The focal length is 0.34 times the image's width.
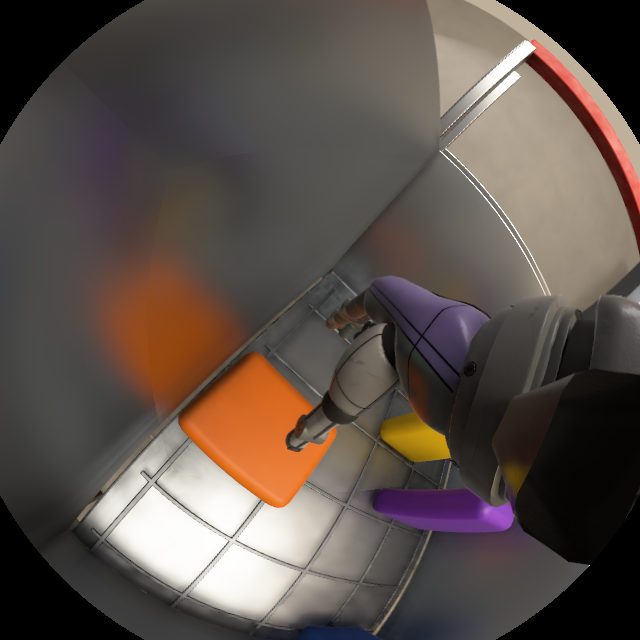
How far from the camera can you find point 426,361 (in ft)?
0.201

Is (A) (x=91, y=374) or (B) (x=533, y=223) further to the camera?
(B) (x=533, y=223)

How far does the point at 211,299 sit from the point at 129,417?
122 mm

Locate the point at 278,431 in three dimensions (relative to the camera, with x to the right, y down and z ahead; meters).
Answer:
(-0.058, 0.155, 0.275)

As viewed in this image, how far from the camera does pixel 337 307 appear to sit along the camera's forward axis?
0.539m

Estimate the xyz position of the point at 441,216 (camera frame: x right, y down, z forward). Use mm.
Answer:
(258, -220, 383)

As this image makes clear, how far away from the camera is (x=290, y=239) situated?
151 mm

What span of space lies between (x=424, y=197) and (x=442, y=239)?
10.0 cm

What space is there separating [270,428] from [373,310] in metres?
0.241

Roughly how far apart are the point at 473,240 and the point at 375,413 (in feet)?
1.423

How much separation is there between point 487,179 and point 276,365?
199.3 centimetres

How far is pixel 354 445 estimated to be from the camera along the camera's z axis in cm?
37.3

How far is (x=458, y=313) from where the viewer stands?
0.062 metres

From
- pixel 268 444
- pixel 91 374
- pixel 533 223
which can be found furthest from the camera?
pixel 533 223

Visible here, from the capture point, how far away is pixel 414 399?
67 mm

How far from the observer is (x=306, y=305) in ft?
1.602

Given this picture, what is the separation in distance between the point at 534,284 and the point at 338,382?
1.798ft

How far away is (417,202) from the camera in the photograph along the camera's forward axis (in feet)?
1.288

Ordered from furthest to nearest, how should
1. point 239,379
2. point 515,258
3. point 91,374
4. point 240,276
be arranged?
1. point 515,258
2. point 239,379
3. point 240,276
4. point 91,374

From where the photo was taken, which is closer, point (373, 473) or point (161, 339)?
point (161, 339)

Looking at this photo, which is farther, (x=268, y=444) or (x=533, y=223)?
(x=533, y=223)

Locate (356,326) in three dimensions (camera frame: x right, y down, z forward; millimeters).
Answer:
(36, 6, 213)

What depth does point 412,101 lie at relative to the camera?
0.079 m
